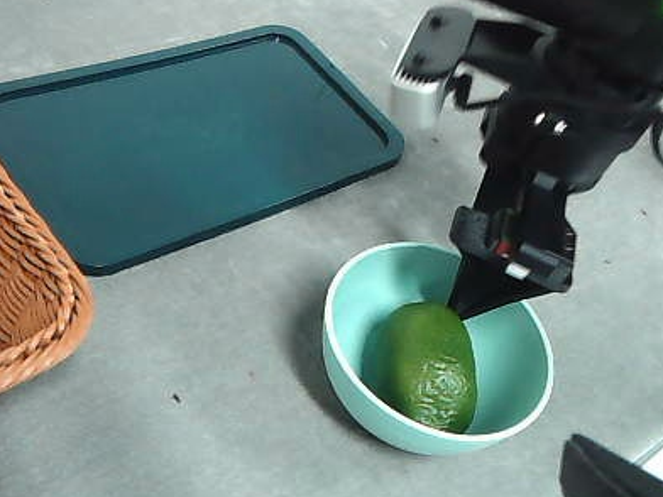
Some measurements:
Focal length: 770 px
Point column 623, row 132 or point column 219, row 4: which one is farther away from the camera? Point column 219, row 4
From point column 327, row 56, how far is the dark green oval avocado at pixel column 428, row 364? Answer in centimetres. 31.9 centimetres
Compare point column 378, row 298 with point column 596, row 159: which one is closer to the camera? Point column 596, row 159
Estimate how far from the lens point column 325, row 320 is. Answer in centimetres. 37.5 centimetres
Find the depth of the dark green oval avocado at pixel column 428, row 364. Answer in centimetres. 38.8 centimetres
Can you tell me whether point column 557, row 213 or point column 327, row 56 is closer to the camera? Point column 557, row 213
